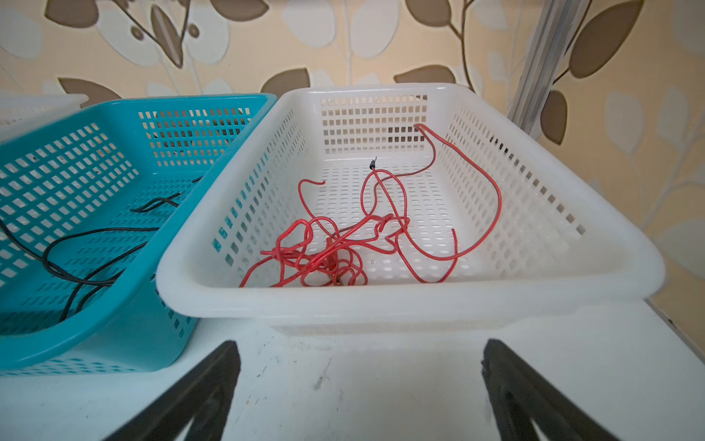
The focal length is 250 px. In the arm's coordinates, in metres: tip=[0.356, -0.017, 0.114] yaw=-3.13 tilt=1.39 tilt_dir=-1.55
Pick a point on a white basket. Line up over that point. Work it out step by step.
White basket: at (564, 254)
Where the gripper would land: (365, 440)
Offset right in the image: about 0.134 m
Offset up in the image: about 0.072 m
Image right, in the arm's axes = (cos(yaw), sin(yaw)) = (cos(-3.13), sin(-3.13)) = (-1.000, -0.012)
Image up, in the arm's axes = (-sin(yaw), cos(yaw)) = (0.012, -1.000)
Move = offset right * image right + offset up * image up = 0.134 * (-1.000, -0.012) + 0.072 * (0.012, -1.000) = (-0.133, -0.074) m
Target = tip + move = (0.356, -0.017) + (-0.133, -0.074) = (0.223, -0.091) m
Length of the move = sqrt((-0.133)^2 + (-0.074)^2) = 0.152 m
Lined up before the move (within 0.02 m)? 0.152 >= 0.02, so no
